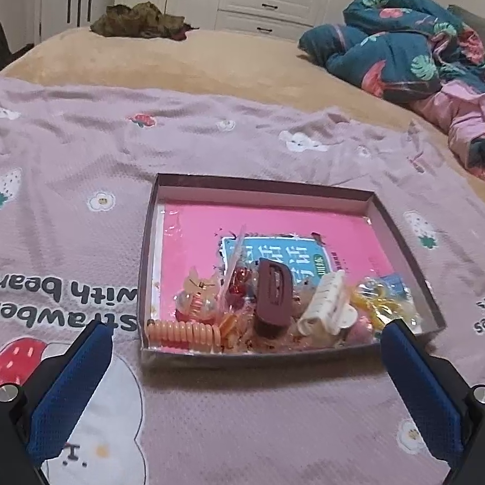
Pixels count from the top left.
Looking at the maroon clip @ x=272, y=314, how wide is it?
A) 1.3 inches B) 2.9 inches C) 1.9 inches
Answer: A) 1.3 inches
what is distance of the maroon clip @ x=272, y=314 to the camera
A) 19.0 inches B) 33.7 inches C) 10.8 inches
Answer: C) 10.8 inches
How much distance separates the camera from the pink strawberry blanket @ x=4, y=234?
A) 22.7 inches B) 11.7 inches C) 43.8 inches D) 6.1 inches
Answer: B) 11.7 inches
